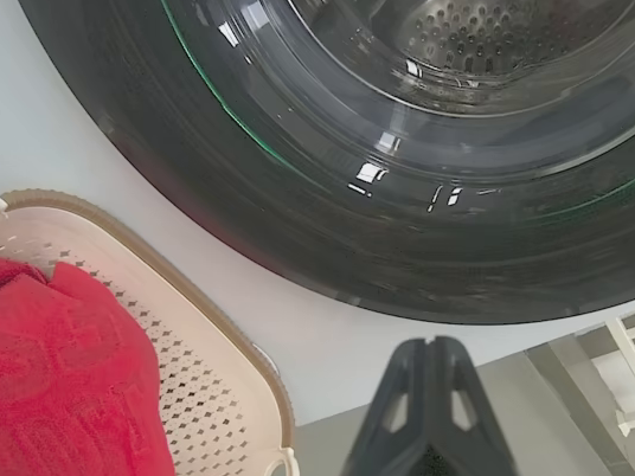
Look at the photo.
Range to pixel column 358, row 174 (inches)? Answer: approximately 16.5 in
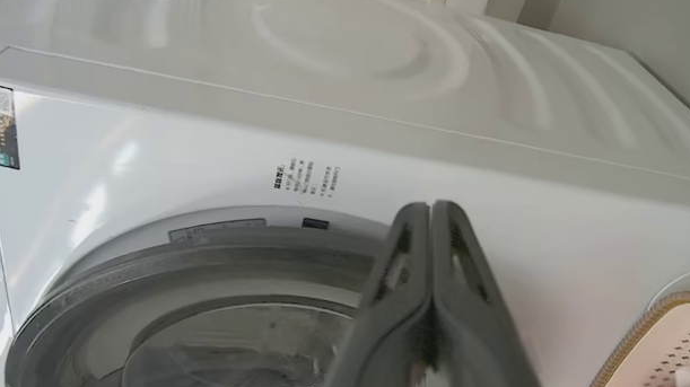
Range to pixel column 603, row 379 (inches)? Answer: approximately 21.9 in
